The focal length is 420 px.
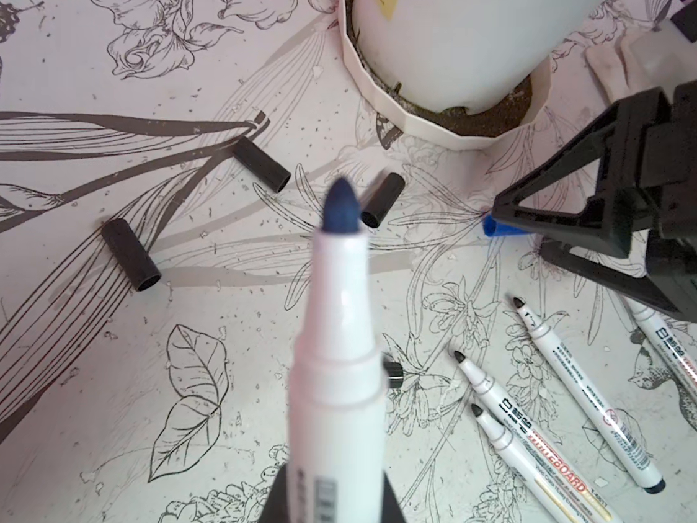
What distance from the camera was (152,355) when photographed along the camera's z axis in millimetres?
201

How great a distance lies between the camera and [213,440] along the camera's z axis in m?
0.20

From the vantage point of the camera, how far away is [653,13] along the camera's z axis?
415mm

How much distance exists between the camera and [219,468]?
196 mm

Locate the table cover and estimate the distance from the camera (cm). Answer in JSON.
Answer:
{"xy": [16, 404], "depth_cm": 17.9}

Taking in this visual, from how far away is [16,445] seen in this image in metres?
0.17

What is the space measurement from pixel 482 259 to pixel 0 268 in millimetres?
265

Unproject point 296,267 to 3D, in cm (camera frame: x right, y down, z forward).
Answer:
(-3.0, 0.3, 23.5)

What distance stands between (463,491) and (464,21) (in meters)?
0.23

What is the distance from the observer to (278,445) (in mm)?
207

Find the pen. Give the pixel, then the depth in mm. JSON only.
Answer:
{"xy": [338, 378], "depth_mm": 55}

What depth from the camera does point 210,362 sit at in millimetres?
208

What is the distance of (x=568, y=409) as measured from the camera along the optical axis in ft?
0.86

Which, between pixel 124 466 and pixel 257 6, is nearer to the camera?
pixel 124 466

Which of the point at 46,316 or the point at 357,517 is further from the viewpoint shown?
the point at 46,316

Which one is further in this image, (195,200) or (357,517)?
(195,200)

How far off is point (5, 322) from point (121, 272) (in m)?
0.05

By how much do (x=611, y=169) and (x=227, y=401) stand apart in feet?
0.66

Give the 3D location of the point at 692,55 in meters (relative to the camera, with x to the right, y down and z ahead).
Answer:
(0.167, -0.094, 0.210)
